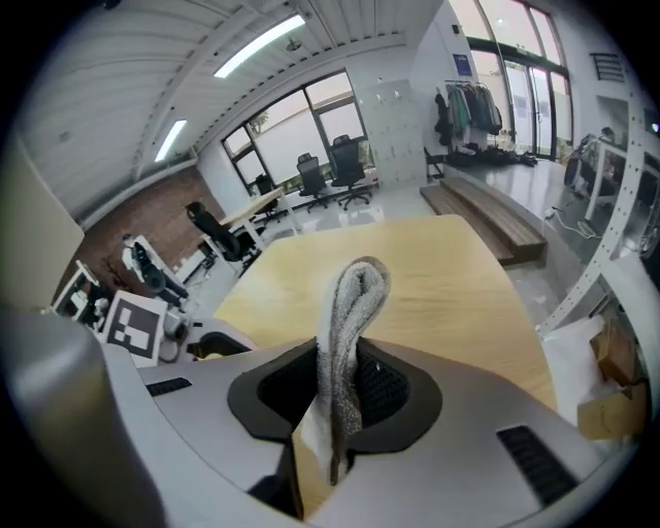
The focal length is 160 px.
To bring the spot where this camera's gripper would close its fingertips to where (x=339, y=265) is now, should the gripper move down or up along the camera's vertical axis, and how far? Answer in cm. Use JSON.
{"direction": "up", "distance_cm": 4.7}

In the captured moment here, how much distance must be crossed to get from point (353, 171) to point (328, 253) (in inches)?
103.48

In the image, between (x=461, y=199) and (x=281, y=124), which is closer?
(x=461, y=199)

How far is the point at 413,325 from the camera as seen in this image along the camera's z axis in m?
0.184

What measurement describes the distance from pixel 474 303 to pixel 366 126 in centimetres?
293.2

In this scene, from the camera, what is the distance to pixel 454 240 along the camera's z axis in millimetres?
276

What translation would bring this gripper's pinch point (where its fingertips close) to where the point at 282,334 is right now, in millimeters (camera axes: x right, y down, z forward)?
(-83, 64, 125)

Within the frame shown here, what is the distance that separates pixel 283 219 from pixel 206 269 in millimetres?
2117

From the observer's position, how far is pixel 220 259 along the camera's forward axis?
307.7 cm

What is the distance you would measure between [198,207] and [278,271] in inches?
64.78

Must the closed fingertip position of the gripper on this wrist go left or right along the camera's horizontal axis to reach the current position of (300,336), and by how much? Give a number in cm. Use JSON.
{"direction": "left", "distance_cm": 5.0}

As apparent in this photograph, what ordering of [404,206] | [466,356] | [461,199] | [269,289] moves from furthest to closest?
[404,206]
[461,199]
[269,289]
[466,356]

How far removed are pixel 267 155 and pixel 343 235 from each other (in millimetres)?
4290

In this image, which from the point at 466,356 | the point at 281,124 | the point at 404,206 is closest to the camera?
the point at 466,356

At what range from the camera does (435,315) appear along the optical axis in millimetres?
183

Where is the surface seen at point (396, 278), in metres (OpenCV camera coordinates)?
(0.099, 0.028, 0.252)

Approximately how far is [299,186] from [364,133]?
181.3cm

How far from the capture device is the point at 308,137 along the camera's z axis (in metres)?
2.897

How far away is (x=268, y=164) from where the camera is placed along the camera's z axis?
344.5 centimetres

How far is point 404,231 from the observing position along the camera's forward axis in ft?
1.152

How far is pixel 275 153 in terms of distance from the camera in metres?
3.224

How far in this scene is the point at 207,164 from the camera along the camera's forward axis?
322.5 centimetres

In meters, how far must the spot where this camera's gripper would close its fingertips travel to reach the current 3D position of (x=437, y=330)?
0.149

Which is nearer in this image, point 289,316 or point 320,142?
point 289,316

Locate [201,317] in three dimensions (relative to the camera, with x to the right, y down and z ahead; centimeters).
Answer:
(-189.9, 76.1, 169.6)

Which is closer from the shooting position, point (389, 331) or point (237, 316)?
point (389, 331)

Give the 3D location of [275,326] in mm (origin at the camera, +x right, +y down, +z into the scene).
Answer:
(-107, 110, 248)
